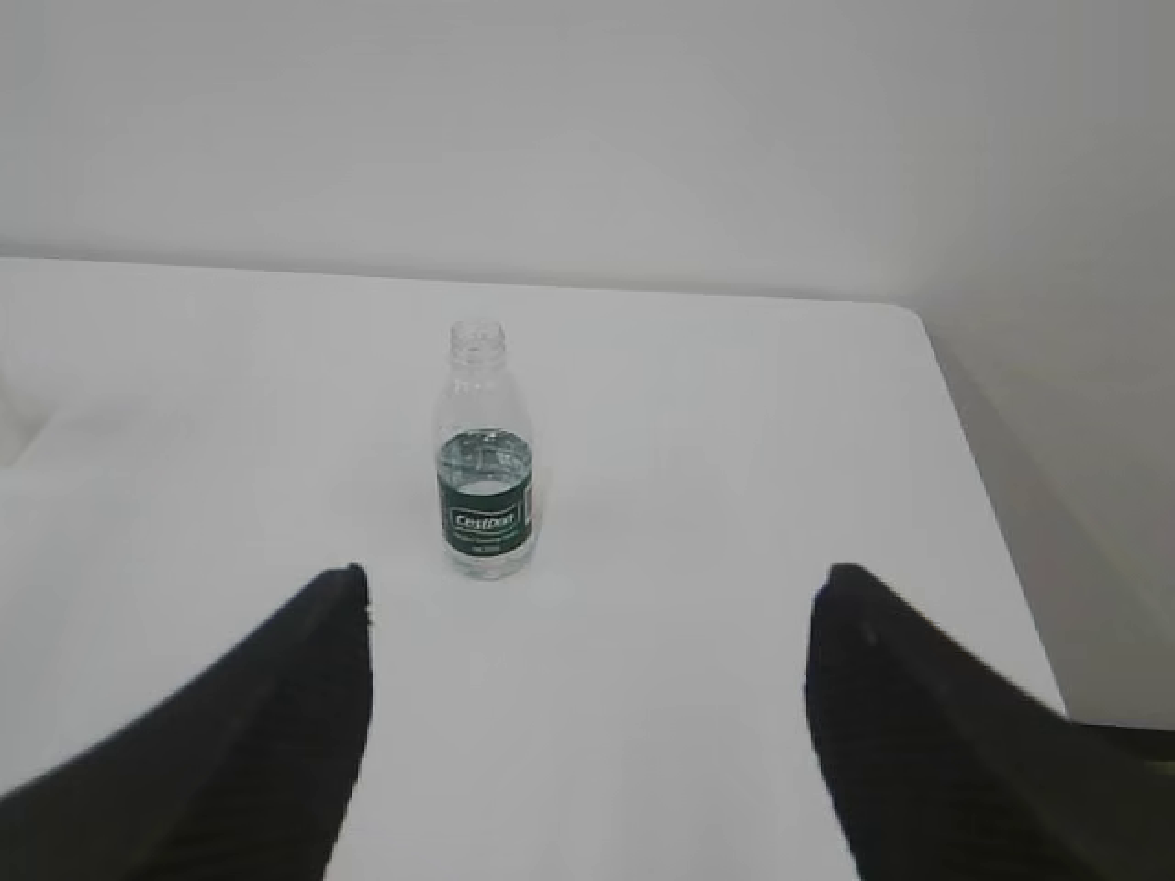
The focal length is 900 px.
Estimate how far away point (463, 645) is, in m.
0.524
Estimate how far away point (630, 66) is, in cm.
68.8
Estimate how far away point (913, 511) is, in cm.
60.7
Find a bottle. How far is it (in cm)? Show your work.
Pixel: (483, 435)
Opposite edges: (436, 449), (531, 449)
Apparent span = 531 - 436 = 95 px
Physical span ≈ 5.5 cm
Depth = focal length * physical span / apparent span = 900 * 5.5 / 95 = 52.1 cm
